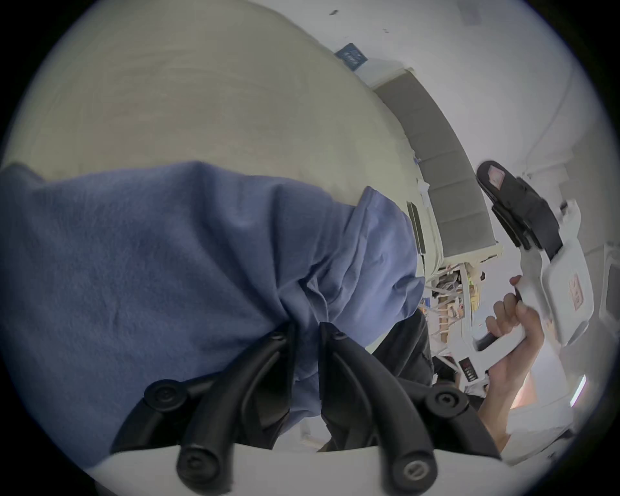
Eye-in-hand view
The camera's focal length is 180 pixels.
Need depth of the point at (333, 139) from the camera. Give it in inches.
9.0 inches

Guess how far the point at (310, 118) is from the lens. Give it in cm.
19.8 centimetres

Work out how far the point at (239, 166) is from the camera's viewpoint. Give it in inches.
4.6 inches

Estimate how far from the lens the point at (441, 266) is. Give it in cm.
75.1 centimetres

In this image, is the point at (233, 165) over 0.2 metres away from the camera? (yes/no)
no

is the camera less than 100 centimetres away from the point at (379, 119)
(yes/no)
yes

